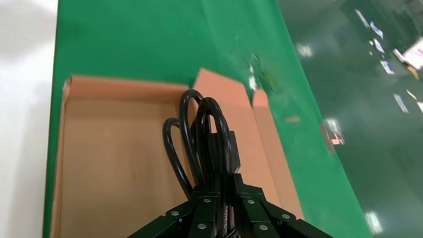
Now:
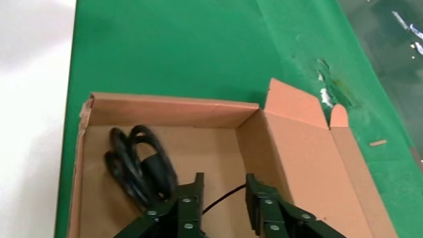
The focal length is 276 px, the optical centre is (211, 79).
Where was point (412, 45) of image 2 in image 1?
[371, 42]
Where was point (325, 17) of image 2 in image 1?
[265, 20]
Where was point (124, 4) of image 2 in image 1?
[94, 12]
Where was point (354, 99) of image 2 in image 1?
[277, 86]
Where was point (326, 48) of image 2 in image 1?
[260, 46]
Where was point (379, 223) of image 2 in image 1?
[280, 173]
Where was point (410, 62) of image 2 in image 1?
[368, 57]
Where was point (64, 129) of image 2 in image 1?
[51, 100]
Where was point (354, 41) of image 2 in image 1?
[287, 40]
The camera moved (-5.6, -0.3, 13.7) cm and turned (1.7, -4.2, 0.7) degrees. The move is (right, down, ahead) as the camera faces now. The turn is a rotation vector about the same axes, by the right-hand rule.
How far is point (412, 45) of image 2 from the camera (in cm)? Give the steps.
In image 1: (371, 42)
Lens distortion: small
Without the rotation = (371, 42) rotated by (-1.7, 4.2, -0.7) degrees = (398, 47)
Parallax in x = 398 - 412 = -14 px
Pixels from centre = 398 - 211 = 187 px
Depth = (focal length * move right - pixels from centre * move ahead) / parallax = (276 * (-5.6) - 187 * 13.7) / (-14) = (-1545.6 - 2561.9) / (-14) = -4107.5 / (-14) = 293.4 cm
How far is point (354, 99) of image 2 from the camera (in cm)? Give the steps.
In image 1: (277, 86)
Lens distortion: small
Without the rotation = (277, 86) rotated by (-1.7, 4.2, -0.7) degrees = (299, 93)
Parallax in x = 299 - 354 = -55 px
Pixels from centre = 299 - 211 = 88 px
Depth = (focal length * move right - pixels from centre * move ahead) / parallax = (276 * (-5.6) - 88 * 13.7) / (-55) = (-1545.6 - 1205.6) / (-55) = -2751.2 / (-55) = 50.0 cm
